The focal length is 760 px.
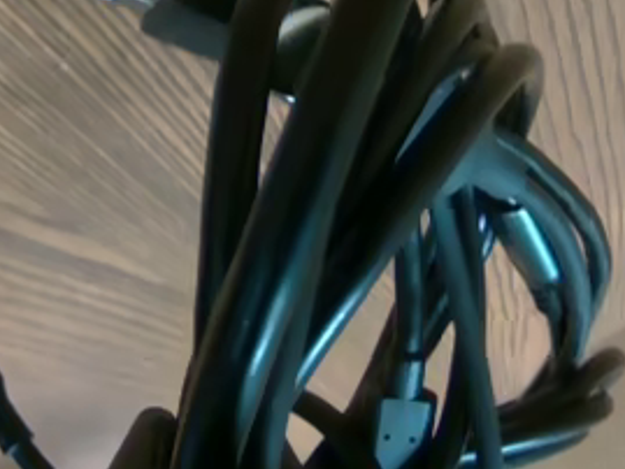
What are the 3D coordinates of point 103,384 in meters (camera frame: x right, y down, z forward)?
(-0.115, 0.081, 0.408)

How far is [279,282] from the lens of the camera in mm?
67

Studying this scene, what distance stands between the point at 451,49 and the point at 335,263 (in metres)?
0.029

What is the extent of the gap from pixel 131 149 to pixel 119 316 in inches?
4.69

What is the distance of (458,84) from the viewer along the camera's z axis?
0.089 m

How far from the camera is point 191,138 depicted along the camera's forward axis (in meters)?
0.277

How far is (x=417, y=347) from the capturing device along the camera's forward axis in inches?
5.07

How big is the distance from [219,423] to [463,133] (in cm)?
4.1

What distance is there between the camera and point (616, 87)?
404 mm

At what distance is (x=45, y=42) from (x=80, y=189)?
0.236 feet

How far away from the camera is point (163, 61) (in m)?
0.239

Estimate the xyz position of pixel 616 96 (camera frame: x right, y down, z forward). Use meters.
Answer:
(0.157, -0.073, 0.411)

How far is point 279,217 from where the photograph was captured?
0.218ft

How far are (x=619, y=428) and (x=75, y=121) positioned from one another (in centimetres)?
78.1

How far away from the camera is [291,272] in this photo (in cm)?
6.7

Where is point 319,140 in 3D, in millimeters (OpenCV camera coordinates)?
(0, -8, 66)

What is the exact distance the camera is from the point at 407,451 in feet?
0.436
